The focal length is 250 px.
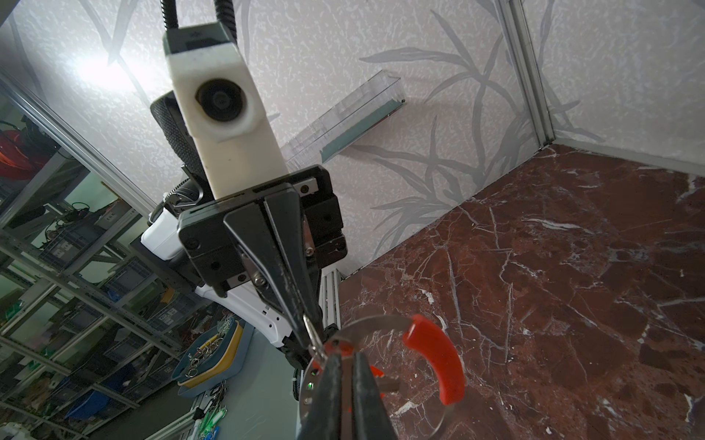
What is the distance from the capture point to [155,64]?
1.901 ft

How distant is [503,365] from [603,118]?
551mm

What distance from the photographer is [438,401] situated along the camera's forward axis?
40.0 cm

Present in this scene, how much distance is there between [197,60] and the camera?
10.2cm

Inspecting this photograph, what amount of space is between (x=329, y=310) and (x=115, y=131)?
0.714m

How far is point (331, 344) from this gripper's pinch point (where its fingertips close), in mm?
21

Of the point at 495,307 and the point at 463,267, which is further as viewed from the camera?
the point at 463,267

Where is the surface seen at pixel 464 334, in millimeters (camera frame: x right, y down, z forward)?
(220, 192, 451)

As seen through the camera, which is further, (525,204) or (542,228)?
(525,204)

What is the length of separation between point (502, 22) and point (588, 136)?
333 mm

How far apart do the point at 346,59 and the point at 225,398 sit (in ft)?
3.078

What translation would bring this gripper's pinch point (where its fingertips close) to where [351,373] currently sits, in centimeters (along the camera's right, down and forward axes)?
(0.4, -0.1, -0.8)

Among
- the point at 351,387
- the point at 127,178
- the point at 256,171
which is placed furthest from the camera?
the point at 127,178

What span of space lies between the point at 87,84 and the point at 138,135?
0.133 metres

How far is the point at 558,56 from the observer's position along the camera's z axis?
0.555 meters

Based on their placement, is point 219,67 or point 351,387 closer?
point 351,387

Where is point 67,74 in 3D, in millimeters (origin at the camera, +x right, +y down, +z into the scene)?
(-638, -320, 574)

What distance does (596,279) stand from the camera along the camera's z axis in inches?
15.24

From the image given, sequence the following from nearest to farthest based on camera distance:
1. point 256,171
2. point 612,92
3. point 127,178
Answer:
point 256,171 → point 612,92 → point 127,178

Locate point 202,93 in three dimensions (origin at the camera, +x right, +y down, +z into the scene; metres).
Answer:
(-0.062, -0.053, 0.109)

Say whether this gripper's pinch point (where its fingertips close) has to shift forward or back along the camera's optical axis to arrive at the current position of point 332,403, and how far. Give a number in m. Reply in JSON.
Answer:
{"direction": "back", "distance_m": 0.027}

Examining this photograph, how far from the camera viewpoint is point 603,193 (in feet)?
1.569

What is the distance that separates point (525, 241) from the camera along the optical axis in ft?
1.660

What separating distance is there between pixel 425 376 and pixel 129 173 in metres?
0.857

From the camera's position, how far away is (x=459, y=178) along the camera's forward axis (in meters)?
0.760

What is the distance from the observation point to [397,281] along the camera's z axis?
643 millimetres

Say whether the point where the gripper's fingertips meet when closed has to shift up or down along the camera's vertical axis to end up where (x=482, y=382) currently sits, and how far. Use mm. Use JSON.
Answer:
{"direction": "down", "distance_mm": 182}
